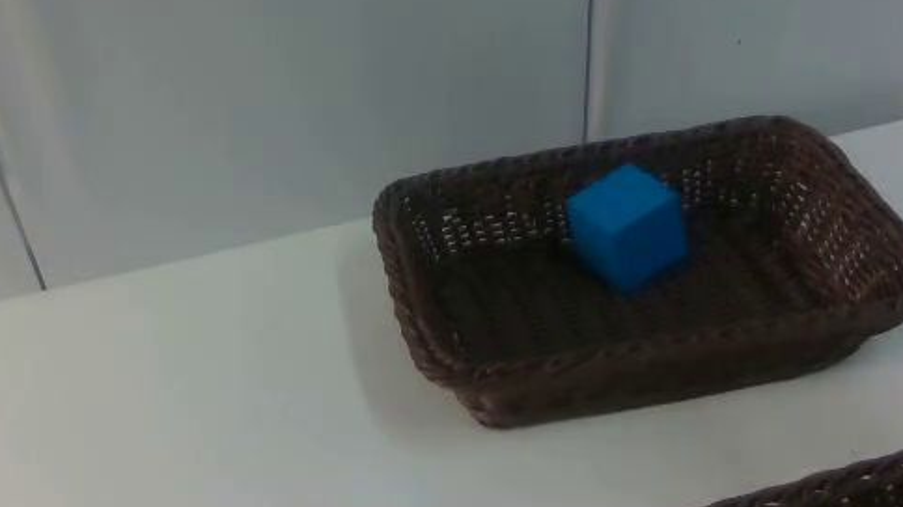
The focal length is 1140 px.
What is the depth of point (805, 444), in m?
0.632
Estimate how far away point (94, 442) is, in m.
0.683
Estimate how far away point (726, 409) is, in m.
0.657
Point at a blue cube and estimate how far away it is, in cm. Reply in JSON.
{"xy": [625, 222], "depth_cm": 68.1}
